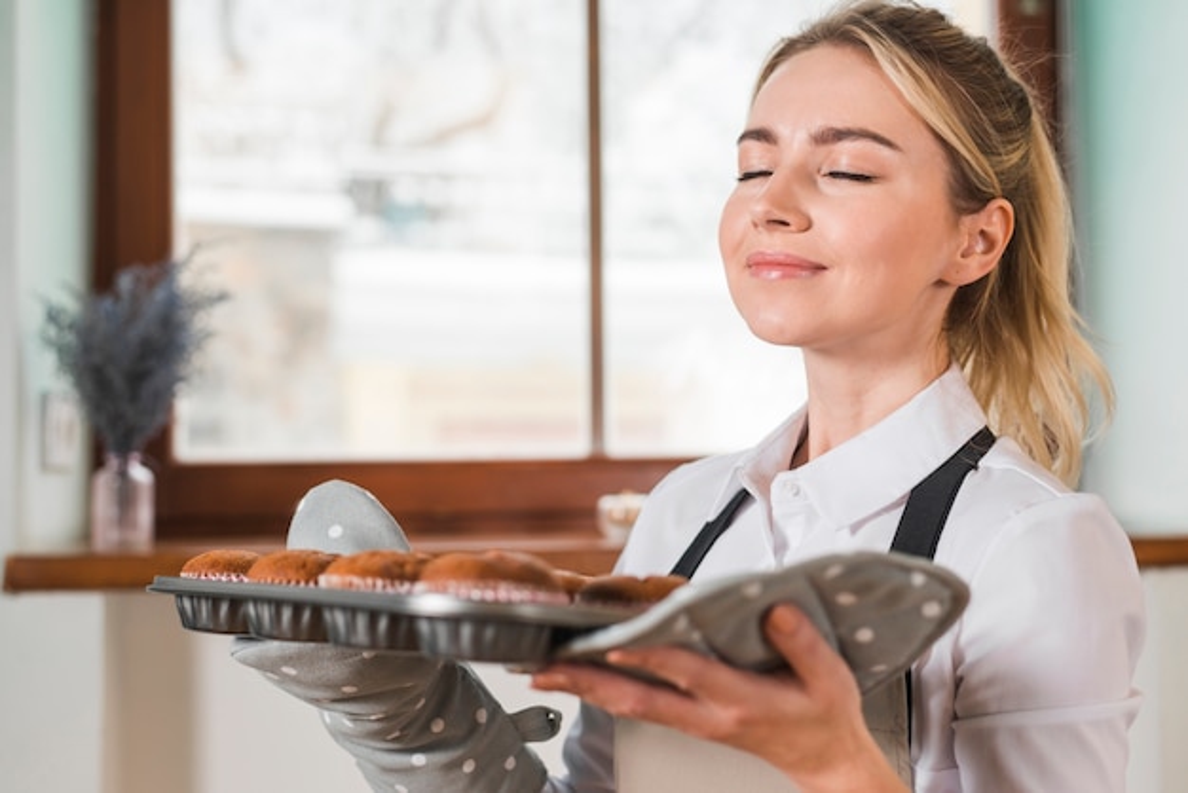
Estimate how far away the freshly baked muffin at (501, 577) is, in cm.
80.1
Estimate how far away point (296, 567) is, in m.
0.880
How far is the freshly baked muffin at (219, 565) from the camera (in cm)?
92.8
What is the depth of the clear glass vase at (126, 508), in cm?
213.9
